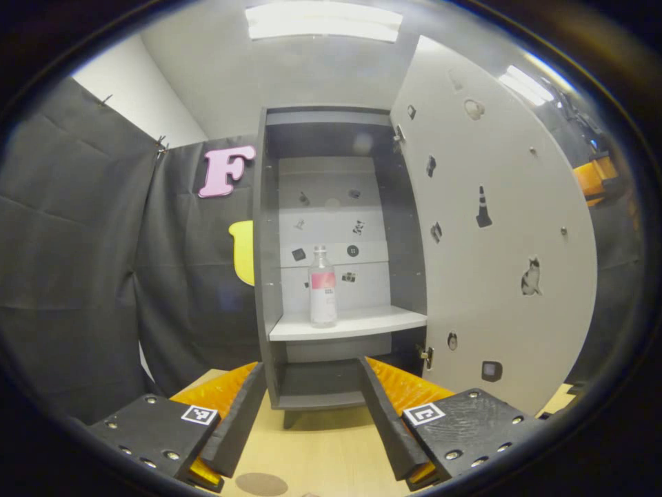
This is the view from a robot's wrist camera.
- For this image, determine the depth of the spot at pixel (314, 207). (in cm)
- approx. 77.6 centimetres
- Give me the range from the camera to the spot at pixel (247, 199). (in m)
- approx. 0.985 metres
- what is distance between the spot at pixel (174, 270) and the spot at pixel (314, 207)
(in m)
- approx. 0.734 metres
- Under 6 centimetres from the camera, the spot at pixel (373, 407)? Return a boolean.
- false
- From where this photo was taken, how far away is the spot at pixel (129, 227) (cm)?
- approx. 76.7 centimetres
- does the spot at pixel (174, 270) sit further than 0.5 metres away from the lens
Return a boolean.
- true
